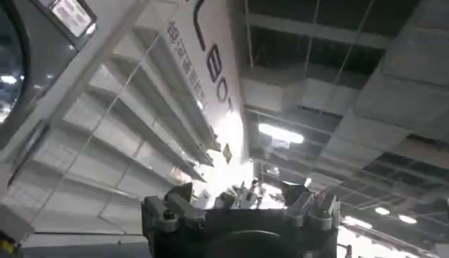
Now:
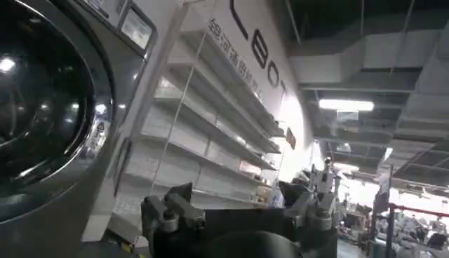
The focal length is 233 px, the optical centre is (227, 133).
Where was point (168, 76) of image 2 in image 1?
[110, 66]
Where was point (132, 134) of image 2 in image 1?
[52, 118]
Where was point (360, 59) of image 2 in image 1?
[299, 97]
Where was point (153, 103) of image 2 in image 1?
[85, 89]
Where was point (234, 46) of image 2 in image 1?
[189, 54]
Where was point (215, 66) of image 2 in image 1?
[163, 69]
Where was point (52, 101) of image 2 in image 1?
out of view
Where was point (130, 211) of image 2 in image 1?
[26, 203]
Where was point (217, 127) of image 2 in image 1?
[153, 129]
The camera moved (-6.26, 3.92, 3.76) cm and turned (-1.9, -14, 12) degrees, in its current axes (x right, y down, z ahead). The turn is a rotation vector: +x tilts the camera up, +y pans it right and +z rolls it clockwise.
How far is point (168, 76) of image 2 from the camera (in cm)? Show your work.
Match in image 1: (110, 66)
Lens distortion: small
Without the rotation = (110, 66) rotated by (1.9, 14, -12) degrees = (163, 82)
Parallax in y = 82 - 76 = 6 px, too small to triangulate
Depth: about 191.1 cm
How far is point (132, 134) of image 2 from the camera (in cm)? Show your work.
Match in image 1: (52, 118)
Lens distortion: small
Without the rotation = (52, 118) rotated by (1.9, 14, -12) degrees = (128, 139)
Parallax in y = 139 - 134 = 5 px, too small to triangulate
Depth: about 179.9 cm
